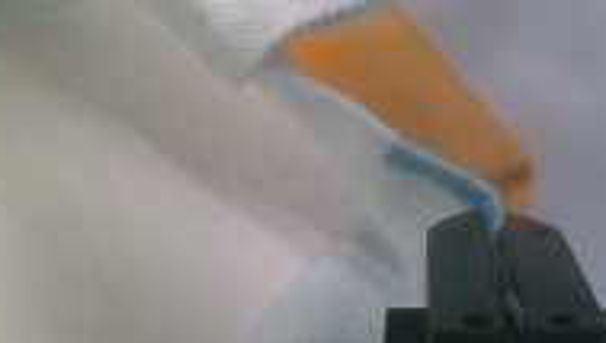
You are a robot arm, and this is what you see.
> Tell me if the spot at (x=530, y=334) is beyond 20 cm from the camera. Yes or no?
no
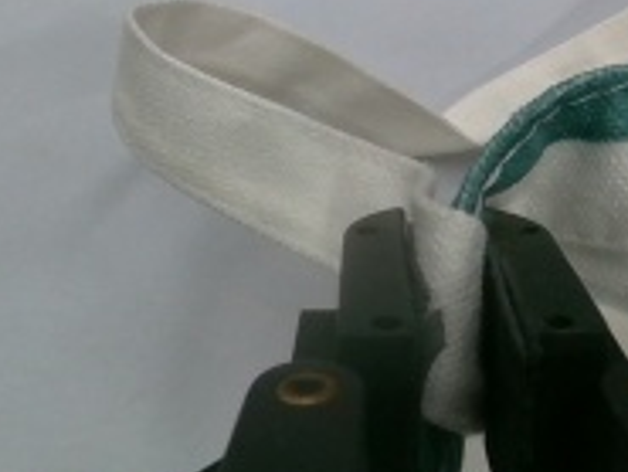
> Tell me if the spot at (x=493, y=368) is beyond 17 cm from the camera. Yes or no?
no
